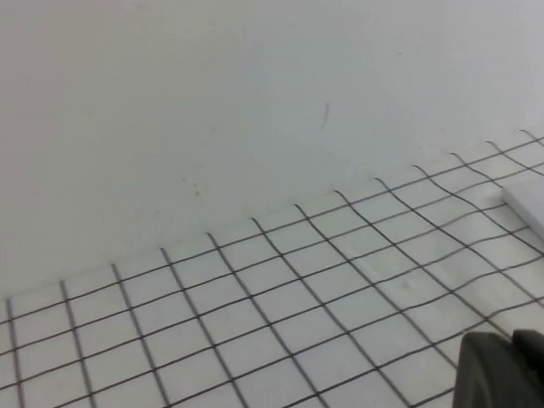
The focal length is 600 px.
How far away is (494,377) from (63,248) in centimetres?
54.7

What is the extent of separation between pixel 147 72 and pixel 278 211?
0.224 meters

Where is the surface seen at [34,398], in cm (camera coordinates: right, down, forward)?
(-18.7, 15.3, 46.9)

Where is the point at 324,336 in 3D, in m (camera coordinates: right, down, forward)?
(0.043, 0.110, 0.497)

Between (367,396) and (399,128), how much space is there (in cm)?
34.3

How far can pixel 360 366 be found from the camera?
0.465 m

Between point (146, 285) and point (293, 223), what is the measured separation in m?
0.171

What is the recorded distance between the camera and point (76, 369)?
0.492 metres

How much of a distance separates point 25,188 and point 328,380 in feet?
1.023

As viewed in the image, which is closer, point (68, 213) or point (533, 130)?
point (68, 213)

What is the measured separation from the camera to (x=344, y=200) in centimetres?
68.2

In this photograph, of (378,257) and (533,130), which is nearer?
(378,257)

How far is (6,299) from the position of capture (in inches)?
22.95

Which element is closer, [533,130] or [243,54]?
[243,54]

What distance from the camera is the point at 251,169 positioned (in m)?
0.632

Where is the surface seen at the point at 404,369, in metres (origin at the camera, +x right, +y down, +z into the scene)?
(0.102, 0.128, 0.460)

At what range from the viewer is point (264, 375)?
1.529 feet

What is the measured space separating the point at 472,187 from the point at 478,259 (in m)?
0.133

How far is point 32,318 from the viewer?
21.84 inches

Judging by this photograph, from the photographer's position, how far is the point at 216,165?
0.610 meters

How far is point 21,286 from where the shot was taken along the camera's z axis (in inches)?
22.98
